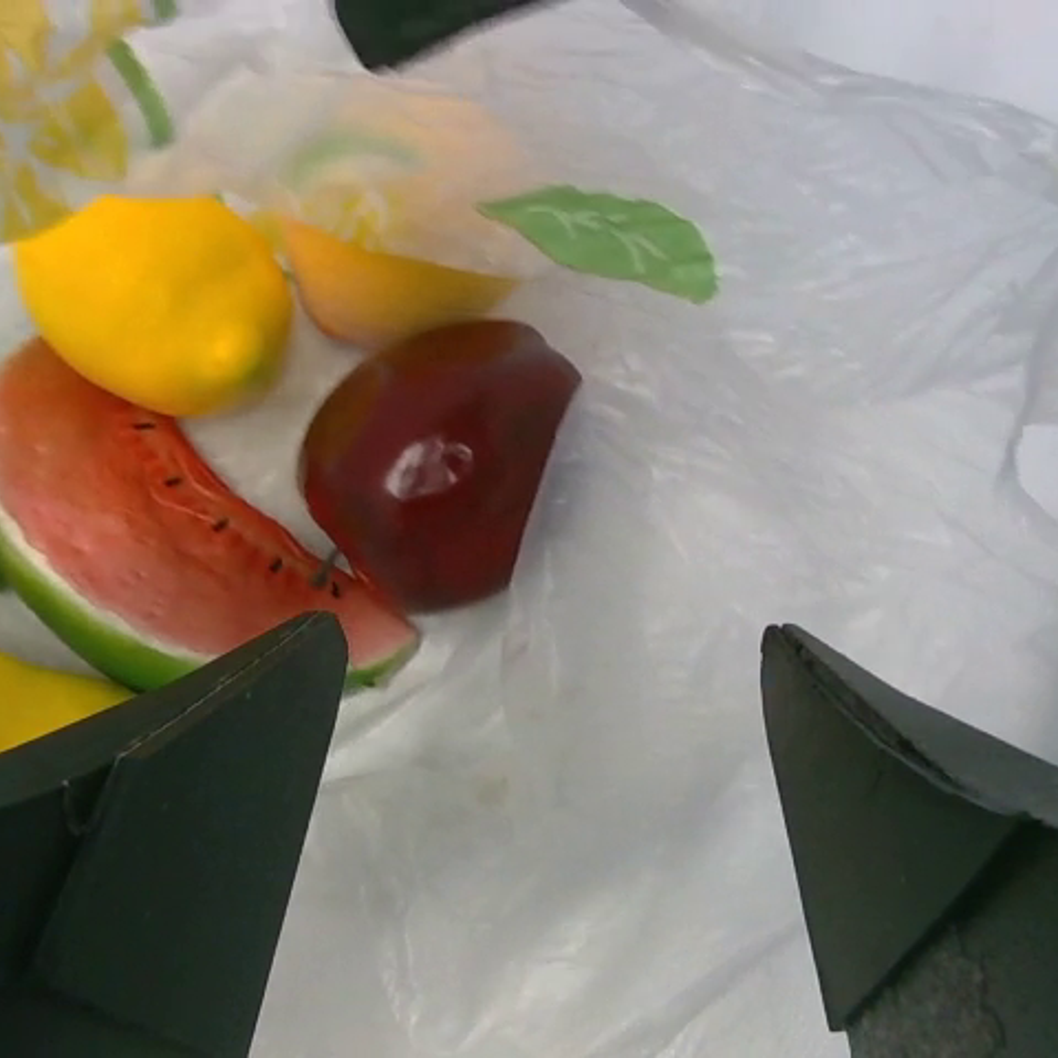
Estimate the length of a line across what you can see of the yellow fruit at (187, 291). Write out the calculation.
Real size ~ 6.7 cm
Opposite edges: (63, 354), (272, 250)
Apparent size = sqrt((272 - 63)**2 + (354 - 250)**2) = 233 px
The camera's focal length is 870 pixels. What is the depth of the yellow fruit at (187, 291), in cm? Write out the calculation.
Distance from the camera = focal length * real size / apparent size = 870 * 6.7 / 233 = 25.0 cm
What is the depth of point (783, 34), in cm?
36.7
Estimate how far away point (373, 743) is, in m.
0.264
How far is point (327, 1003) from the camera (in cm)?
24.4
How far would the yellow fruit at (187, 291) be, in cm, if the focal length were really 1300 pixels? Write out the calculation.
Distance from the camera = focal length * real size / apparent size = 1300 * 6.7 / 233 = 37.4 cm
